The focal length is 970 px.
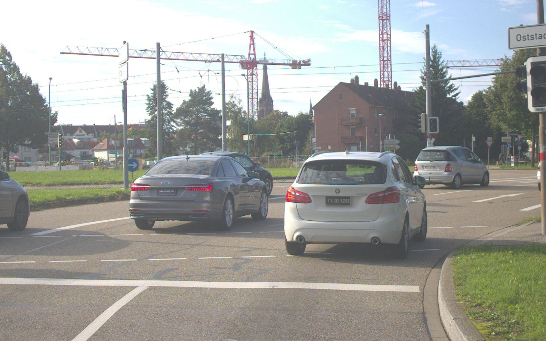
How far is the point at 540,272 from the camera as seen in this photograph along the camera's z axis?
10.9 m

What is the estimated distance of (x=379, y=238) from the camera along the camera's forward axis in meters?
13.2

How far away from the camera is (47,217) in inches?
894

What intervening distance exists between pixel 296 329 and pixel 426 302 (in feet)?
7.00

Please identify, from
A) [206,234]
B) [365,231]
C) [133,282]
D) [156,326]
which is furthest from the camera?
[206,234]

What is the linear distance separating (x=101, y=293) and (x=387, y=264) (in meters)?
4.56

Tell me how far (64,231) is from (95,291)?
8.23 m

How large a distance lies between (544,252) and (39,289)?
6.97 m

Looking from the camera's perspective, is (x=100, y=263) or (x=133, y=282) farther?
(x=100, y=263)

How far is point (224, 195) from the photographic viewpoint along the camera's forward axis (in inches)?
705

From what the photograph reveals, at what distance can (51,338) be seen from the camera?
8151mm

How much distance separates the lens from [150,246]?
1578cm

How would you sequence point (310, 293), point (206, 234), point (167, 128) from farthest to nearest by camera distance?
point (167, 128) > point (206, 234) > point (310, 293)

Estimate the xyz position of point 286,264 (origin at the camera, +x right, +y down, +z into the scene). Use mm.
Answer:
(211, 1348, 13501)

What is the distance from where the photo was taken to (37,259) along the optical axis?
13.9 metres

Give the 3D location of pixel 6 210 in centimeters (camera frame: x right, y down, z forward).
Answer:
(-475, 77, 1749)

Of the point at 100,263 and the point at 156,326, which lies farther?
the point at 100,263

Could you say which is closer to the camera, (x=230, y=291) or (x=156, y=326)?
(x=156, y=326)

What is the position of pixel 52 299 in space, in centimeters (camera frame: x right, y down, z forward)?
(-230, 139, 1027)

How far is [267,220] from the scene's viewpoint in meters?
21.3

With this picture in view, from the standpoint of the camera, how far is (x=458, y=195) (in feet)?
102

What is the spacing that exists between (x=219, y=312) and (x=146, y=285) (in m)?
1.98

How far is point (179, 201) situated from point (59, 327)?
917cm
